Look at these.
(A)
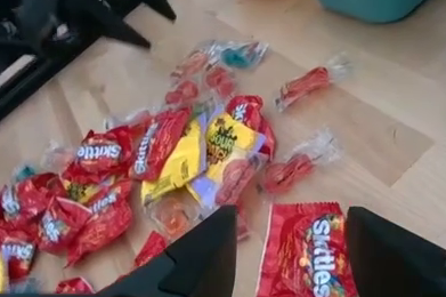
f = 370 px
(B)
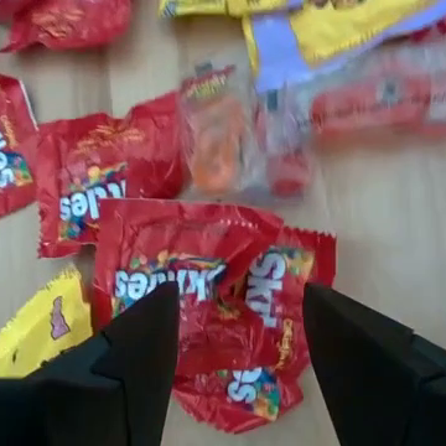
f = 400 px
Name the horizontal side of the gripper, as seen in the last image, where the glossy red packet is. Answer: left
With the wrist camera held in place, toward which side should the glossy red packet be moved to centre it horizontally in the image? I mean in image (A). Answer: right
